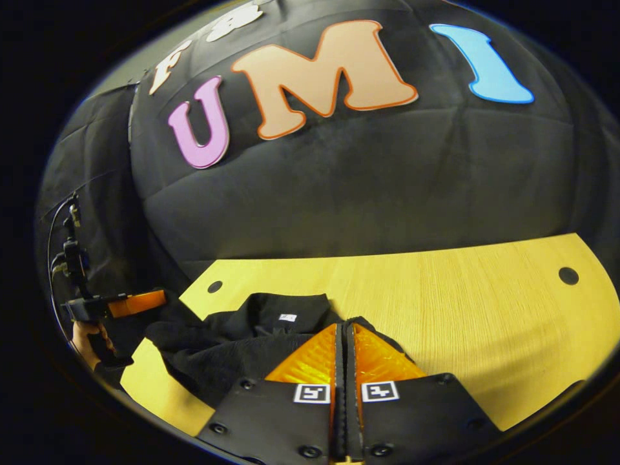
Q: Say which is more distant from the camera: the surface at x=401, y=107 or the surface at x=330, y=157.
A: The surface at x=330, y=157 sits farther back.
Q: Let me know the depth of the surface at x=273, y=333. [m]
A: Estimated at 0.327 meters.
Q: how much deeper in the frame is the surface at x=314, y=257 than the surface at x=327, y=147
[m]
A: About 0.157 meters.
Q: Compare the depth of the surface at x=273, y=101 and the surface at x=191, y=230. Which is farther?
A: The surface at x=191, y=230 is farther.
